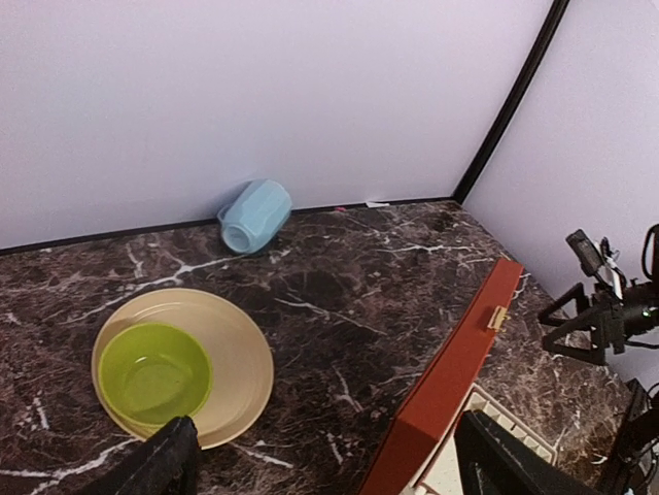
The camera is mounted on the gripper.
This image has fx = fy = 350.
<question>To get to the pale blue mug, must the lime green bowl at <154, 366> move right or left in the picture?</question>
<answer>right</answer>
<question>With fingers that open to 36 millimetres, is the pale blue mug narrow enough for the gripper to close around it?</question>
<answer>no</answer>
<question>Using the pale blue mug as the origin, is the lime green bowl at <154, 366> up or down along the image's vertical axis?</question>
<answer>down</answer>
